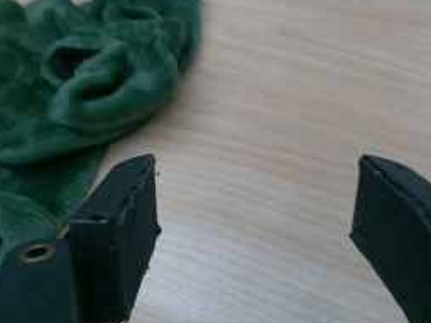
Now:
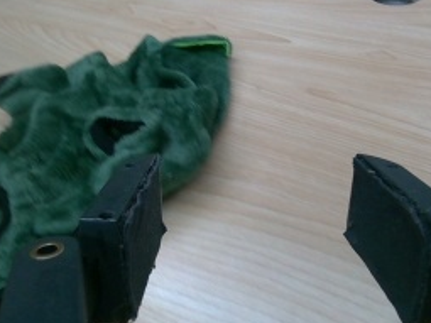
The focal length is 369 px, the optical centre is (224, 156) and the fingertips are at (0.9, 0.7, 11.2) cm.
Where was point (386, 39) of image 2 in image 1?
out of view
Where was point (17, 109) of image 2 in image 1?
out of view
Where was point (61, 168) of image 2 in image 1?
[16, 98]
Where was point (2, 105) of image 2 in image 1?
out of view
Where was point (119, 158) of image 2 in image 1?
[78, 81]
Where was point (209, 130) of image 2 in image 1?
[176, 58]
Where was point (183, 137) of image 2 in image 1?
[148, 63]
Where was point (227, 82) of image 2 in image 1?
[197, 20]
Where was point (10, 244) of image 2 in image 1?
out of view
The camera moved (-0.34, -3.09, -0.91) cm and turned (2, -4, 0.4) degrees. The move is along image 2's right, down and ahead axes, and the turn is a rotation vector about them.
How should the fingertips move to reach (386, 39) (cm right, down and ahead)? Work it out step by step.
Match in image 1: out of view, so can't triangulate
Estimated depth ≈ 29.1 cm
Right of the camera = (x - centre x) × depth / focal length = (386 - 224) × 29.1 / 369 = 12.8 cm
Down from the camera = (y - centre y) × depth / focal length = (39 - 156) × 29.1 / 369 = -9.2 cm
From the fingertips = (right, down, depth) - fingertips = (12.8, -9.2, 29.1) - (0.9, 0.7, 11.2) = (11.9, -9.9, 17.9) cm
Would the fingertips close on that exact spot? no
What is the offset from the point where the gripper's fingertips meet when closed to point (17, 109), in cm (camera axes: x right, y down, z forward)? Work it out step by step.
Match in image 1: out of view, so can't triangulate
Estimated depth ≈ 25.7 cm
Right of the camera ≈ -14.5 cm
Down from the camera ≈ -3.4 cm
From the fingertips = (right, down, depth) - fingertips = (-14.5, -3.4, 25.7) - (0.9, 0.7, 11.2) = (-15.4, -4.1, 14.5) cm
Would the fingertips close on that exact spot? no
